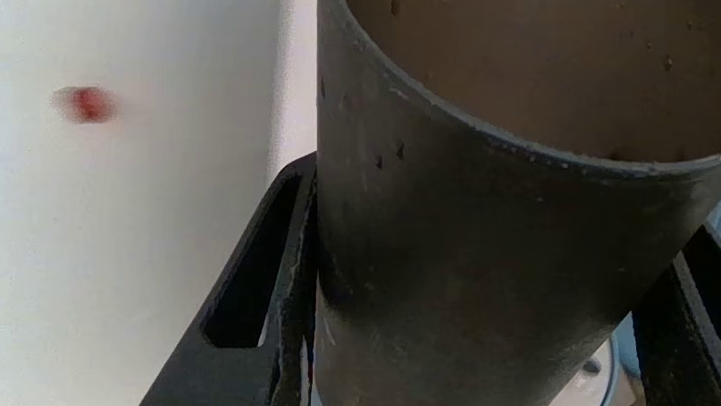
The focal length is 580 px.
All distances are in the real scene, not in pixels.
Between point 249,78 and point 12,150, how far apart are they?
0.052 metres

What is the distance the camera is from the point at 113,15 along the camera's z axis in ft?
0.388

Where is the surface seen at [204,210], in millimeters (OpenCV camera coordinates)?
(-40, 2, 156)

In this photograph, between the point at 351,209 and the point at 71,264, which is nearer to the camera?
the point at 351,209

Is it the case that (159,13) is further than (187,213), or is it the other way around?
(187,213)

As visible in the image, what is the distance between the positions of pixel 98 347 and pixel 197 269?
3.6cm

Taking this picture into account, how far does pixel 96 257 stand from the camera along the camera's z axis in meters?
0.150

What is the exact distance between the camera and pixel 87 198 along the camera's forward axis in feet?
0.457

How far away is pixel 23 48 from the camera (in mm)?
116

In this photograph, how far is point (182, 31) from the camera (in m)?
0.127

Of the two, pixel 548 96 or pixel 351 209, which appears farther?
pixel 548 96

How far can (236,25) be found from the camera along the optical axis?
0.438 feet

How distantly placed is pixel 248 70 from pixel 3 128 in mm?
52

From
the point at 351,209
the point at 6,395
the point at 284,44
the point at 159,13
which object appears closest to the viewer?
the point at 351,209

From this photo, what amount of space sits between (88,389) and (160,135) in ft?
0.293

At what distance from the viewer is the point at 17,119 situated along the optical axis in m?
0.124

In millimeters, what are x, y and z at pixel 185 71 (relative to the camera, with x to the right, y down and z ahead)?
(-38, -29, 132)

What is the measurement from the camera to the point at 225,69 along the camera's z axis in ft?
0.451

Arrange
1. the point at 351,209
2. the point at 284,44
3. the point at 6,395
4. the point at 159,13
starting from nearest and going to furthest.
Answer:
the point at 351,209, the point at 159,13, the point at 284,44, the point at 6,395

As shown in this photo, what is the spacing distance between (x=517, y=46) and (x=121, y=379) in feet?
0.479

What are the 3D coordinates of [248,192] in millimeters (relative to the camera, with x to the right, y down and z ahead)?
(-30, -3, 162)

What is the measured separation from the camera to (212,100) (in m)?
0.139
